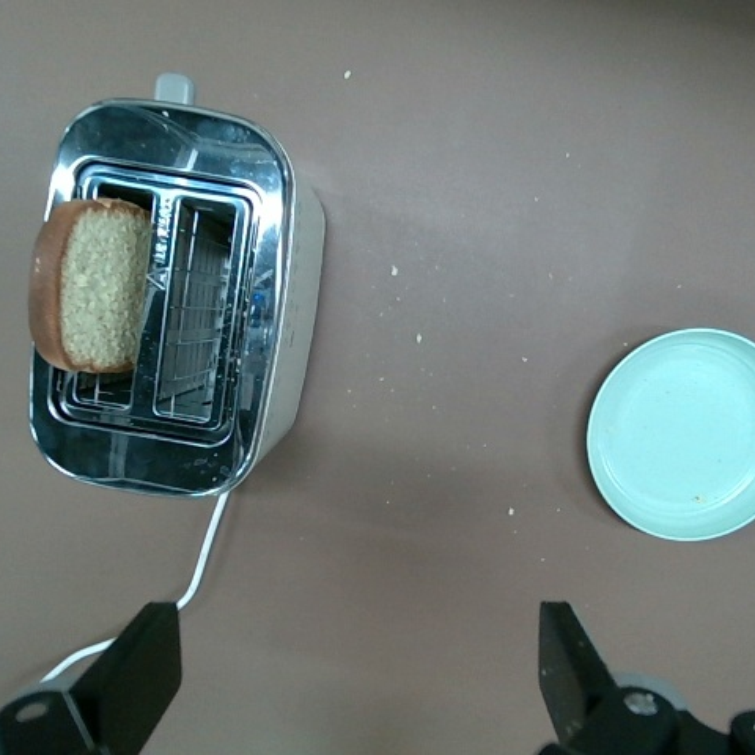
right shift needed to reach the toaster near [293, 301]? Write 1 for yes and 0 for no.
0
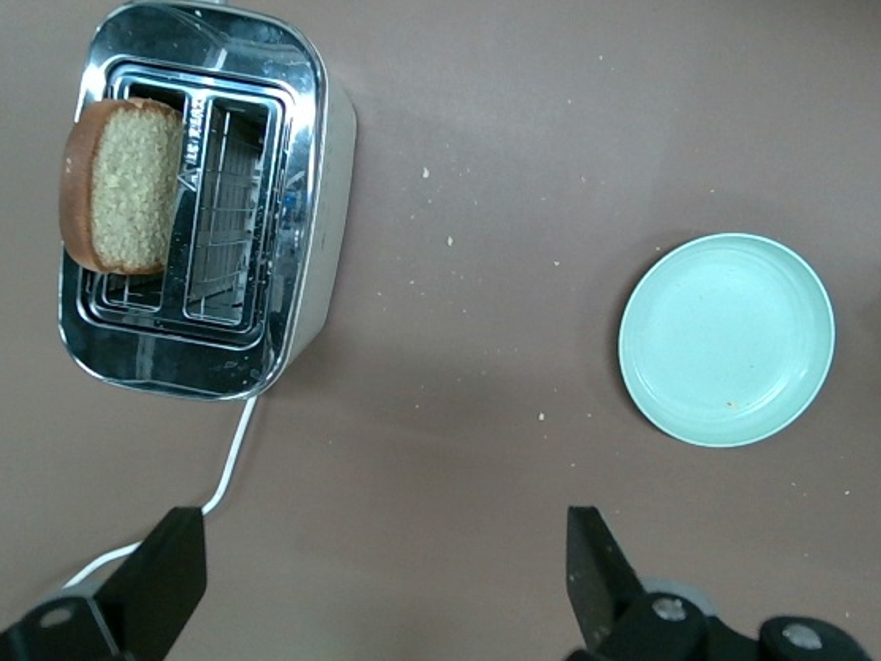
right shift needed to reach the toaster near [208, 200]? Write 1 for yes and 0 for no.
0
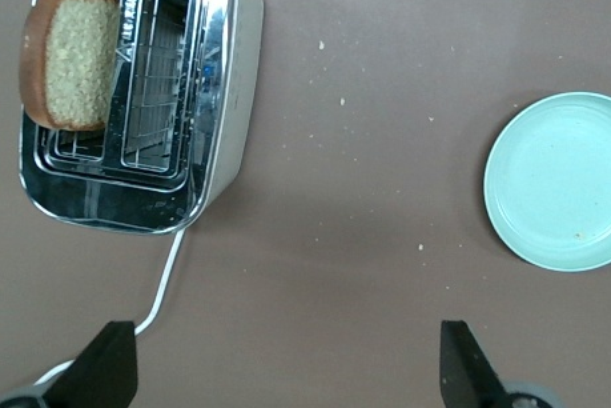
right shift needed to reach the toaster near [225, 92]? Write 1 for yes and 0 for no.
0
